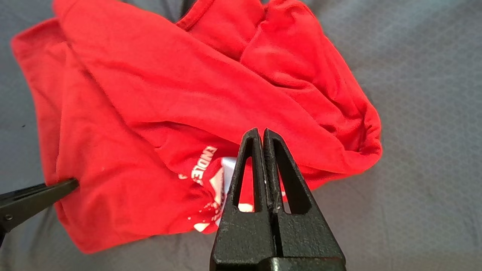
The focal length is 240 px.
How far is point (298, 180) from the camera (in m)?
0.095
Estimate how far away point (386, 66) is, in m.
0.241
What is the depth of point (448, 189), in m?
0.247
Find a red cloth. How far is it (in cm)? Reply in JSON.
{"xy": [154, 89], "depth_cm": 25.5}
